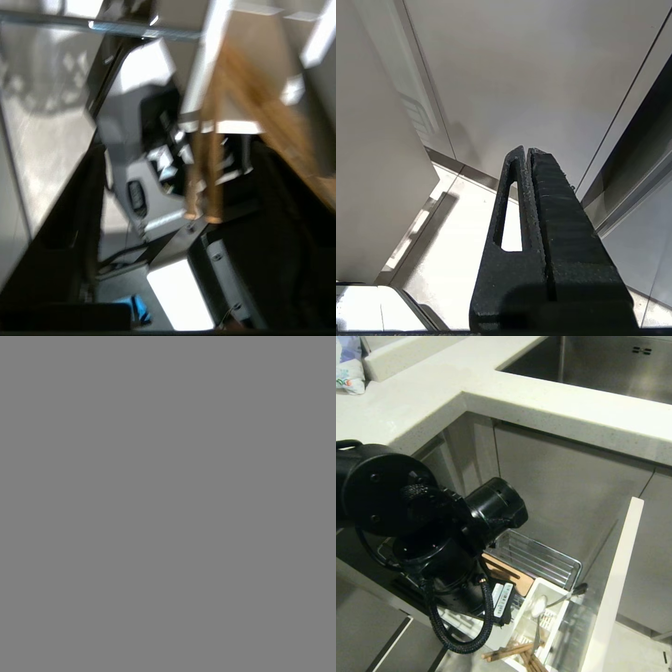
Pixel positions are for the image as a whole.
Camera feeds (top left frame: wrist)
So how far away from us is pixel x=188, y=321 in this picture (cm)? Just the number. 38.9
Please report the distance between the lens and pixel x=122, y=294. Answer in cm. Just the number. 38.2
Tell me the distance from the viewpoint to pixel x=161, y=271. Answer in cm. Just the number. 35.5
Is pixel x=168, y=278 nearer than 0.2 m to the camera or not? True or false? false
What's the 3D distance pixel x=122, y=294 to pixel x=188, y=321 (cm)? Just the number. 9.2
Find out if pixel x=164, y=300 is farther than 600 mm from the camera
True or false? false
